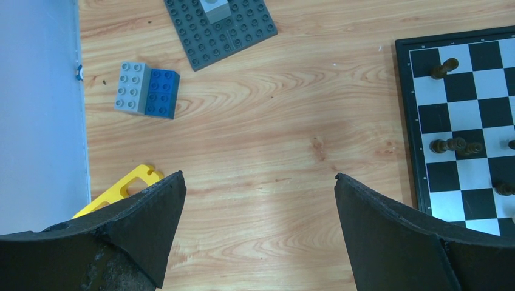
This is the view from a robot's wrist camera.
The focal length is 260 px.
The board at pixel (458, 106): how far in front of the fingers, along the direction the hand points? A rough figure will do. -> ~159 mm.
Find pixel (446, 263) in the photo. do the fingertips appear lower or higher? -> Higher.
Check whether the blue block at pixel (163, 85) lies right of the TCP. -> Nope.
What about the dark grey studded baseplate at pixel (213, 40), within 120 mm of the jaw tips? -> Nope.
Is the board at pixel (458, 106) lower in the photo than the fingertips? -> Nope.
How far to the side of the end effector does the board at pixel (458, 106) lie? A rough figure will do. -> Right: 241 mm.
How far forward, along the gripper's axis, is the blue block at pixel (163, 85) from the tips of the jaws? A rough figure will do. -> ~202 mm.
